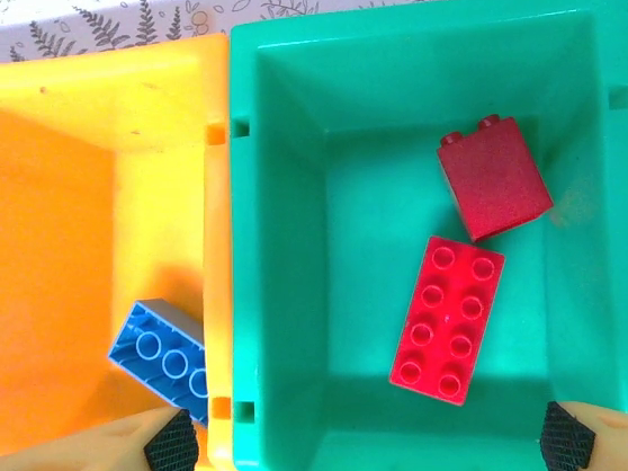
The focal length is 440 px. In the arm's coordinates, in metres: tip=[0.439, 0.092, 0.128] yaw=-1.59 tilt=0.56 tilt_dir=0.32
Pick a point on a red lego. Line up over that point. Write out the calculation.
Red lego: at (458, 277)
Spot straight below the gripper: (411, 363)
Error right in the image ≈ 0.020 m
Error up in the image ≈ 0.034 m
Image right, in the arm's axes = (cos(yaw), sin(yaw)) = (cos(-1.59), sin(-1.59)) = (-0.019, -1.000)
Image up, in the arm's axes = (-sin(yaw), cos(yaw)) = (1.000, -0.019)
Move = error right × image right + error up × image up = 0.020 × (-0.019, -1.000) + 0.034 × (1.000, -0.019) = (0.034, -0.021) m
New position = tip + move = (0.439, 0.092) + (0.034, -0.021) = (0.473, 0.071) m
Length of the move = √(0.034² + (-0.021)²) = 0.040 m
Already lined up (within 0.02 m)? 0.040 ≥ 0.02, so no
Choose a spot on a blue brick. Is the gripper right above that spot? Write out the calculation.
Blue brick: at (159, 347)
Spot straight below the gripper: (411, 363)
Error right in the image ≈ -0.115 m
Error up in the image ≈ 0.006 m
Image right, in the arm's axes = (cos(yaw), sin(yaw)) = (cos(-1.59), sin(-1.59)) = (-0.019, -1.000)
Image up, in the arm's axes = (-sin(yaw), cos(yaw)) = (1.000, -0.019)
Move = error right × image right + error up × image up = -0.115 × (-0.019, -1.000) + 0.006 × (1.000, -0.019) = (0.008, 0.115) m
New position = tip + move = (0.439, 0.092) + (0.008, 0.115) = (0.447, 0.207) m
Length of the move = √(0.008² + 0.115²) = 0.115 m
Lined up (within 0.02 m)? 0.115 ≥ 0.02, so no
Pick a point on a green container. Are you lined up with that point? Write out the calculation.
Green container: at (346, 99)
Spot straight below the gripper: (411, 363)
Error right in the image ≈ -0.021 m
Error up in the image ≈ 0.107 m
Image right, in the arm's axes = (cos(yaw), sin(yaw)) = (cos(-1.59), sin(-1.59)) = (-0.019, -1.000)
Image up, in the arm's axes = (-sin(yaw), cos(yaw)) = (1.000, -0.019)
Move = error right × image right + error up × image up = -0.021 × (-0.019, -1.000) + 0.107 × (1.000, -0.019) = (0.107, 0.019) m
New position = tip + move = (0.439, 0.092) + (0.107, 0.019) = (0.546, 0.111) m
Length of the move = √(0.107² + 0.019²) = 0.109 m
Lined up (within 0.02 m)? 0.109 ≥ 0.02, so no
